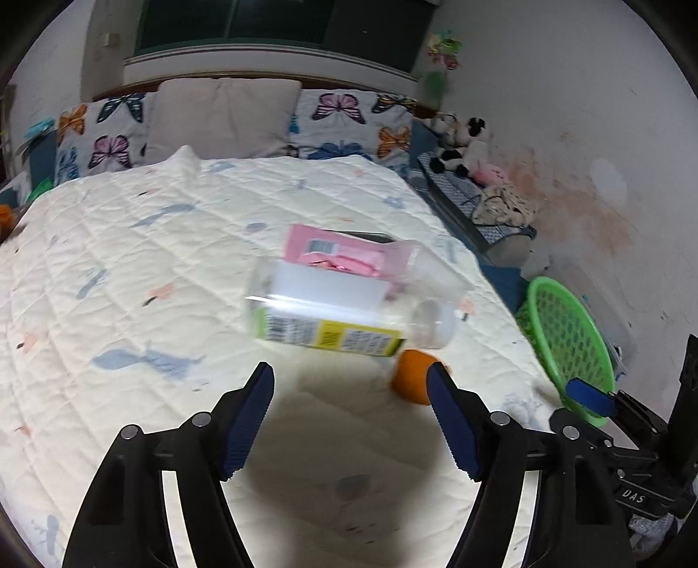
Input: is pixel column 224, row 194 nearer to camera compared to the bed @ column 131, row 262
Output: No.
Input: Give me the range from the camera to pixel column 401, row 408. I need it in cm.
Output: 18.6cm.
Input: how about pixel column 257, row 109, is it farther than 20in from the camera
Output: Yes.
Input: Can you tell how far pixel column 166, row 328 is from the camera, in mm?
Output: 176mm.
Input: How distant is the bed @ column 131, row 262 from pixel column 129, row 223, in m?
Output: 0.078m.
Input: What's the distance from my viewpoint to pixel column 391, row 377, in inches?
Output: 7.9in.
